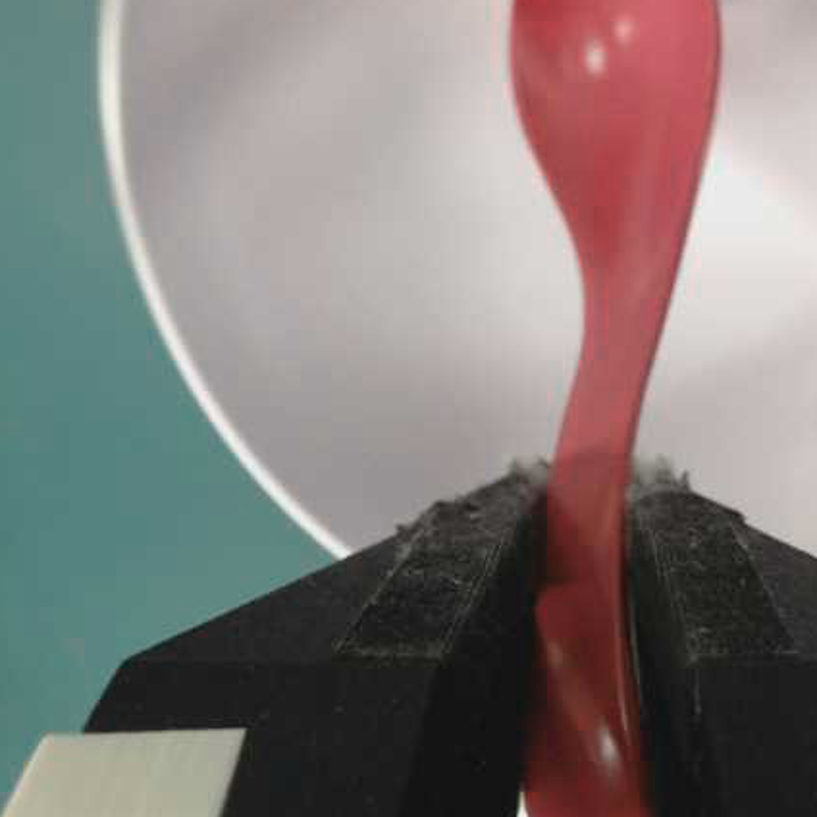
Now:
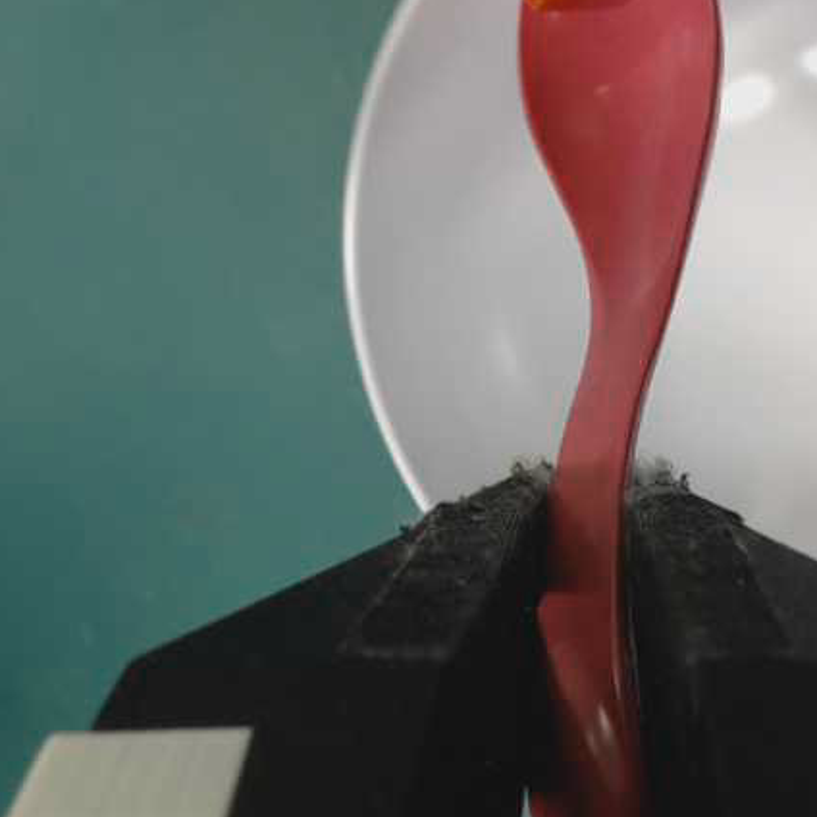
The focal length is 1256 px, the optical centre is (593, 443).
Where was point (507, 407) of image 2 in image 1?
[319, 307]
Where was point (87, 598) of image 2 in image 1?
out of view
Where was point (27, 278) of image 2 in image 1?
out of view
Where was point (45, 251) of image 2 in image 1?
out of view
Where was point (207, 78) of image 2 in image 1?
out of view
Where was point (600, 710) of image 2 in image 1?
moved
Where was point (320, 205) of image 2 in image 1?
hidden
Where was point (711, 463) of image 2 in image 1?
[552, 366]
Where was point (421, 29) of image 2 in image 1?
out of view
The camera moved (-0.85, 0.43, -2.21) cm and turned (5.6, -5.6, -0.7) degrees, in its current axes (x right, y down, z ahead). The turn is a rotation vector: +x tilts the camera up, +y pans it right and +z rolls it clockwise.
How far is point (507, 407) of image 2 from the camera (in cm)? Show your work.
In image 1: (319, 307)
Lens distortion: small
With the camera's turn undone = (319, 307) rotated by (-5.6, 5.6, 0.7) degrees = (447, 429)
Disparity in x = 447 − 507 = -60 px
Pixels from centre = 447 − 593 = -146 px
Depth = (focal length × move right − pixels from centre × move ahead) ÷ disparity = (1256 × (-0.85) − (-146) × (-2.21)) ÷ (-60) = (-1067.6 − 322.66) ÷ (-60) = -1390.26 ÷ (-60) = 23.2 cm
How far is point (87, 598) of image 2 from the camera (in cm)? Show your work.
In image 1: out of view, so can't triangulate
Depth by eye ≈ 35.3 cm
